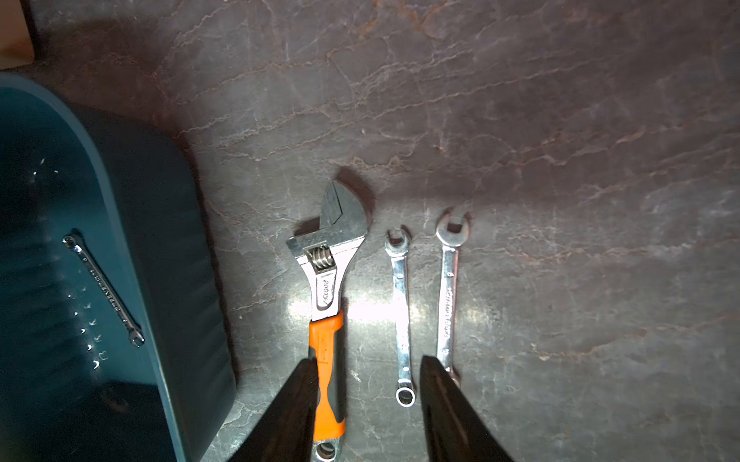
Query: Tell me how much farther the gripper must advance to line up with the small silver wrench at [397, 251]. No need to be exact.
Result: 82 mm.
Query: Tell me how much farther the gripper must advance to line up with the small combination wrench at [73, 241]. No need to be exact.
Result: 112 mm.
Query: Tell me how much farther the gripper must advance to line up with the teal storage box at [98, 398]. No need to be exact.
Result: 75 mm.
Query: Across and up/down, how far is the teal storage box from where the TCP is pointing? No need to be exact.
Result: Left by 233 mm / down by 137 mm.
Query: Is the small combination wrench at [73, 241] right of the gripper or left of it?
Result: Left.
Query: You're looking through the wrist camera. How would you move to aim straight at the small silver wrench at [397, 251]? No need to be exact.
Result: Right by 19 mm / up by 0 mm.
